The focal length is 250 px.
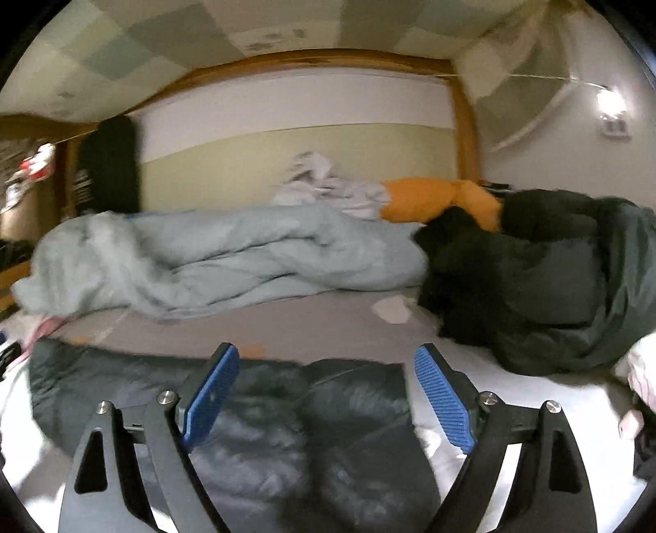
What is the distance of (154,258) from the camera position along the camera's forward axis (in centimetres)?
61.9

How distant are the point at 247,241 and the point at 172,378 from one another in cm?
40.3

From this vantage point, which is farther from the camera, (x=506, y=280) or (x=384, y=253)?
(x=384, y=253)

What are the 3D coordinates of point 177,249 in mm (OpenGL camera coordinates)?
(-438, 81, -645)

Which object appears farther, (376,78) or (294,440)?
(376,78)

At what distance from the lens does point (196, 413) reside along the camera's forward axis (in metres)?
0.066

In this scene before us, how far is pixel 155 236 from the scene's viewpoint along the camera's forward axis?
68.5cm

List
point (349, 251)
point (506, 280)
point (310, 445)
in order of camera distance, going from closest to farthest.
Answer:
point (310, 445) → point (506, 280) → point (349, 251)

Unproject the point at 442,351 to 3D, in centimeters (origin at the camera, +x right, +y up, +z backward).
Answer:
(19.2, -12.4, -37.6)

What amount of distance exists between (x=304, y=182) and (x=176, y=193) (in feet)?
1.926

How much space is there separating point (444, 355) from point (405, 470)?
0.754 ft

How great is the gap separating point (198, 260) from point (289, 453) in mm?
592

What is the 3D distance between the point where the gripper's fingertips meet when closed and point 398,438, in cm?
17.3

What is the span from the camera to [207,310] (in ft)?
1.889

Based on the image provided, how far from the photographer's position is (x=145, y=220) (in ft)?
2.424

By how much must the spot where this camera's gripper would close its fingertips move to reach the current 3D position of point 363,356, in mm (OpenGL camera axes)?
(60, -94, -272)

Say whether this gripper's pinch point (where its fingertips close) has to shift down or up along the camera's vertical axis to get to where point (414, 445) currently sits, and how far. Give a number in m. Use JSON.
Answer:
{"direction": "down", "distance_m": 0.135}

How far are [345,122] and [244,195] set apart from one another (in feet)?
1.664

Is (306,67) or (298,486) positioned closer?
(298,486)

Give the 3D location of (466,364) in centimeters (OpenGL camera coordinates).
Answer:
(21.5, -13.4, -33.0)

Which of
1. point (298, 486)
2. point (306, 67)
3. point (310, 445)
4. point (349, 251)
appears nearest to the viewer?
point (298, 486)

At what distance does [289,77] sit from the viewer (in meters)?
0.803

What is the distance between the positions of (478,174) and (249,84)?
1.067 m

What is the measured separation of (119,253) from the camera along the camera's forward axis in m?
0.547

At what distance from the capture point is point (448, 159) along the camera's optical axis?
37.54 inches

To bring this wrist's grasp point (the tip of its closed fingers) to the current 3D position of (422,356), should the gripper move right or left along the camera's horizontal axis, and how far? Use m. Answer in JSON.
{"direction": "right", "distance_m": 0.044}

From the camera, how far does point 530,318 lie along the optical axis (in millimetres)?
244
